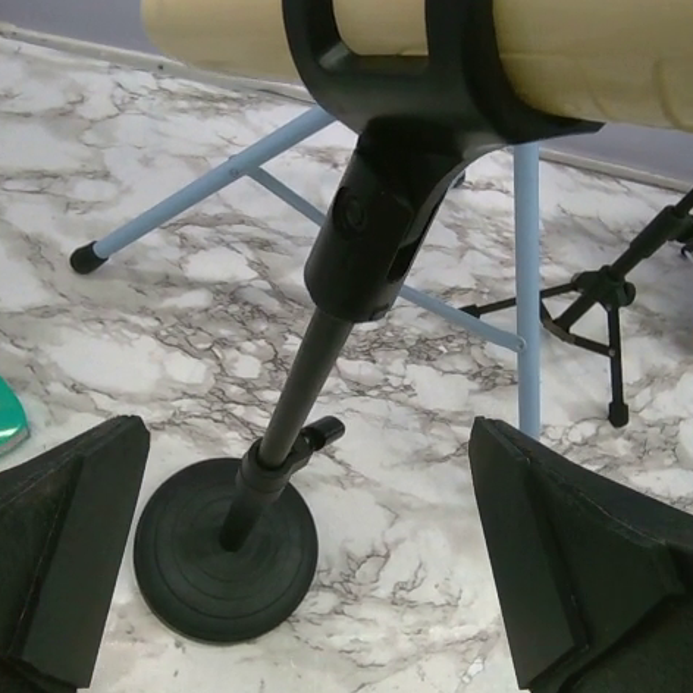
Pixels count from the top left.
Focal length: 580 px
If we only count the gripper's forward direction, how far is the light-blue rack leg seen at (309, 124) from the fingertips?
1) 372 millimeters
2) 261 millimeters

2) 261 millimeters

